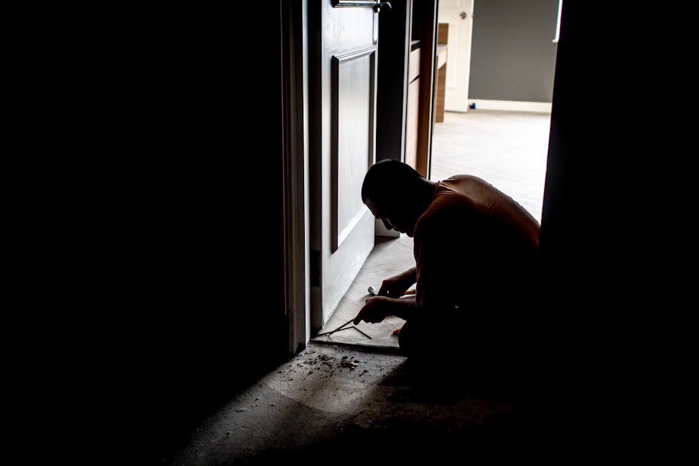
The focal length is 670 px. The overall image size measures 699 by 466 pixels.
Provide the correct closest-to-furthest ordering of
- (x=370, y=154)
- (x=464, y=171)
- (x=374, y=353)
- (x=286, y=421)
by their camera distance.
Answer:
(x=286, y=421)
(x=374, y=353)
(x=370, y=154)
(x=464, y=171)

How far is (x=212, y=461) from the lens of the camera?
1.75 meters

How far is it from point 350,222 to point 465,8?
4508mm

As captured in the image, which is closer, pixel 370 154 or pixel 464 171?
pixel 370 154

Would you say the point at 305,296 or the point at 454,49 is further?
the point at 454,49

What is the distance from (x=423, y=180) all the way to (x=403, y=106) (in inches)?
47.2

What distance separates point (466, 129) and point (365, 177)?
4359 mm

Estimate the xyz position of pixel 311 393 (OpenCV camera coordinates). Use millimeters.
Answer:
(-118, 499, 2072)

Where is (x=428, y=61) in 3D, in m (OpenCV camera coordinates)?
(0.42, -0.91, 3.52)

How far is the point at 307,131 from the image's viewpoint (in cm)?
210

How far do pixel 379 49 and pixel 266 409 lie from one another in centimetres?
181

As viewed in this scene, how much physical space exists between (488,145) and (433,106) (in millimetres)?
1956

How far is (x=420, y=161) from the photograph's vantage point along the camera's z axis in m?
3.71

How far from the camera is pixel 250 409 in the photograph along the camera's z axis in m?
1.99

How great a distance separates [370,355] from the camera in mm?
2314

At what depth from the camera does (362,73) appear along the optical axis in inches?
104

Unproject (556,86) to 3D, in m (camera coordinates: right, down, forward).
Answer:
(0.48, -0.34, 1.54)

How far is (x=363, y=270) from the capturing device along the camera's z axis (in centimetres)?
305

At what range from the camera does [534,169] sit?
15.8 feet

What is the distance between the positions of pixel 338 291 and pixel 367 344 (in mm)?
318

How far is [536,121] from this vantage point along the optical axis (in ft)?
21.7

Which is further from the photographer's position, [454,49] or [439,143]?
[454,49]

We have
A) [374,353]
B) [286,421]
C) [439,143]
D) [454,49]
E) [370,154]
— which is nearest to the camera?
[286,421]
